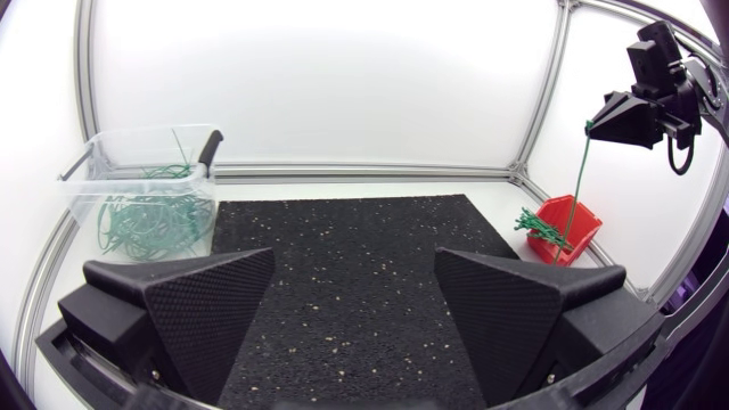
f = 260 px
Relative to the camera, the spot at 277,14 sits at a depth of 41 centimeters.
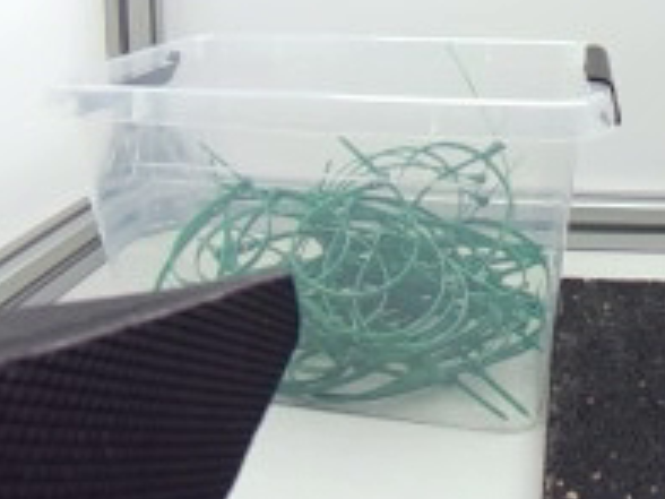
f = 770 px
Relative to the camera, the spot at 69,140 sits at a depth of 61 centimeters.
